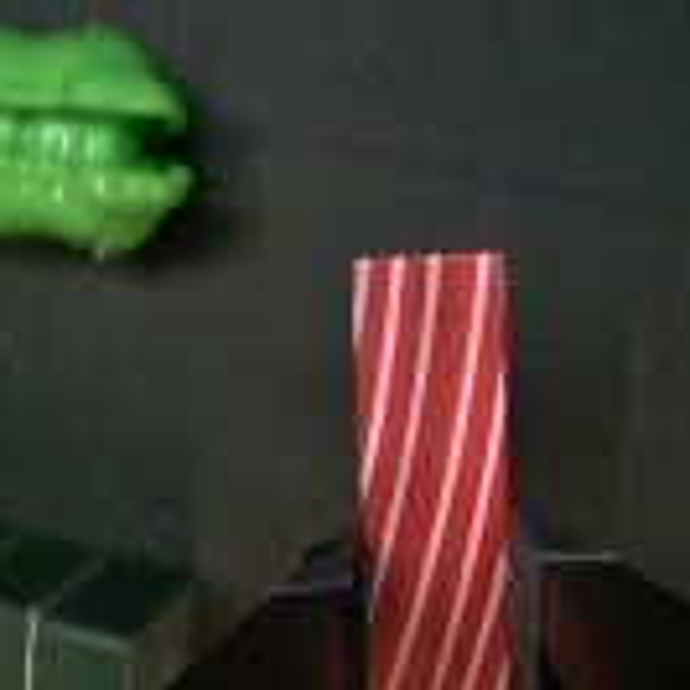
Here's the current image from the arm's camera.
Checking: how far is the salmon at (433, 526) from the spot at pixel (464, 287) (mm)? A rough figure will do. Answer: 28
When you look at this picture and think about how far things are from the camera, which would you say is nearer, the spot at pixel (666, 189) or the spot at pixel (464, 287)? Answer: spot at pixel (464, 287)
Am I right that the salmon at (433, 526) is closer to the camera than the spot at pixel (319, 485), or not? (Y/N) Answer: Y
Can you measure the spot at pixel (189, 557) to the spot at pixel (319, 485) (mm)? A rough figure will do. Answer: 36
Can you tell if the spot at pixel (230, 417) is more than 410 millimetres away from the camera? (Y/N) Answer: N
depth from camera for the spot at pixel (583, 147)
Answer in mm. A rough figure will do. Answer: 178
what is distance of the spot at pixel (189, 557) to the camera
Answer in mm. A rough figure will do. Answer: 201
